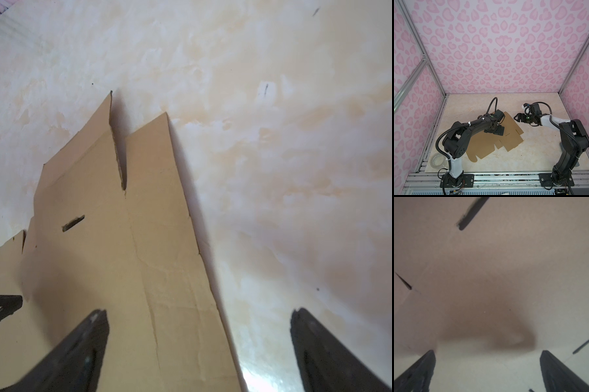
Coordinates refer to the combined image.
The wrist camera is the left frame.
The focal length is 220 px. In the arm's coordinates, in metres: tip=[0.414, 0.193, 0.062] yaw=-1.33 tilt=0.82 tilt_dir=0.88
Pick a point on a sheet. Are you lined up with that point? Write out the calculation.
Sheet: pixel (106, 254)
Going straight down, the gripper lands at: (238, 295)
Offset right in the image ≈ -0.120 m
Offset up in the image ≈ 0.019 m
Image right, in the arm's axes = (cos(yaw), sin(yaw)) = (cos(-1.33), sin(-1.33)) = (0.238, -0.971)
Image up, in the arm's axes = (-sin(yaw), cos(yaw)) = (0.971, 0.238)
Move = offset right × image right + offset up × image up = -0.120 × (0.238, -0.971) + 0.019 × (0.971, 0.238) = (-0.010, 0.121) m
Target = tip + move = (0.414, 0.193) + (-0.010, 0.121) = (0.404, 0.314) m
Length of the move = √((-0.010)² + 0.121²) = 0.121 m
Lined up (within 0.02 m)? 0.121 ≥ 0.02, so no
